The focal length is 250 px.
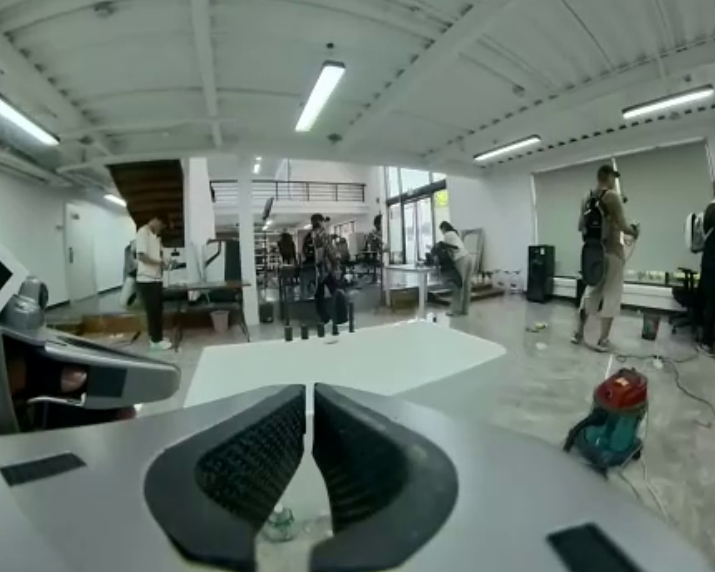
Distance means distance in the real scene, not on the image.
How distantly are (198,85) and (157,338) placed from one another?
3024mm

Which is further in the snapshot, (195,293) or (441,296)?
(441,296)

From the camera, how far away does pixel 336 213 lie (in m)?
4.837

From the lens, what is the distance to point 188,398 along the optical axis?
794 millimetres

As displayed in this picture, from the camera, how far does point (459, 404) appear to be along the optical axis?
1126 mm

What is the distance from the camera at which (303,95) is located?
2378 millimetres

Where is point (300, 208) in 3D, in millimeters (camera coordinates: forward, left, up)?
(4597, 1076, 1488)

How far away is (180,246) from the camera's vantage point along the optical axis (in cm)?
368.1

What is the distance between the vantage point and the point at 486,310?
4.216m

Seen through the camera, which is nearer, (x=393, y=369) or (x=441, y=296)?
(x=393, y=369)

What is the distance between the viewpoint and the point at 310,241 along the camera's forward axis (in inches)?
132.67

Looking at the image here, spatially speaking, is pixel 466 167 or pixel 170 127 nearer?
pixel 170 127

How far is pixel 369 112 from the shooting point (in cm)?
279.9

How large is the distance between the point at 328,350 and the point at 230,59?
2.597 m

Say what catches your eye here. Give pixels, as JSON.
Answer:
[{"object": "canister", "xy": [612, 419]}]

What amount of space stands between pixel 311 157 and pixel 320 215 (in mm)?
1070

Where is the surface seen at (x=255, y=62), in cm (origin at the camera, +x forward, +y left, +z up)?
(169.2, 86.7, 209.2)

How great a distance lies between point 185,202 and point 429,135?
4.114 meters
